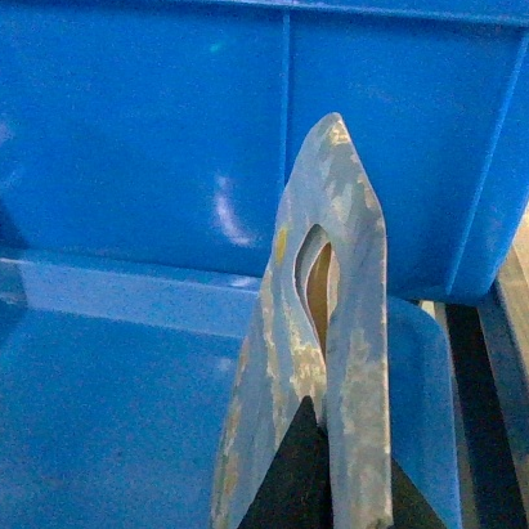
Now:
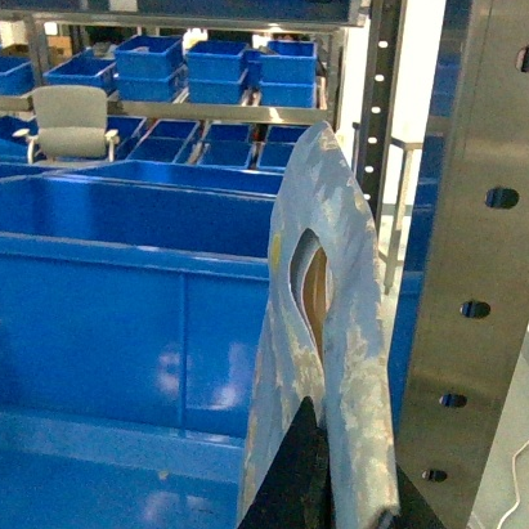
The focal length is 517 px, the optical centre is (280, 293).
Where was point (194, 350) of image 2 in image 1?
hidden
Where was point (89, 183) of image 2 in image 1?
out of view
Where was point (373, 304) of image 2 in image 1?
moved
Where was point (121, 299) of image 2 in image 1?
[177, 71]
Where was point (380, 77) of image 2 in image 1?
out of view
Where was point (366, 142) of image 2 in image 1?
out of view
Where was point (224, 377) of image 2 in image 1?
hidden
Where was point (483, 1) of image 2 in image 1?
out of view
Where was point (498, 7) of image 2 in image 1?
out of view
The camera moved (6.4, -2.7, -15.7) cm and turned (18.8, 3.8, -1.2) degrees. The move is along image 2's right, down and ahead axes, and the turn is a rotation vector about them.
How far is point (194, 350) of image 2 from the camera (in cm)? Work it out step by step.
Match in image 1: hidden, so can't triangulate
Estimated depth: about 41.9 cm
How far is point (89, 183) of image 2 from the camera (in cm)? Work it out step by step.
Match in image 1: out of view, so can't triangulate
Estimated depth: about 73.3 cm
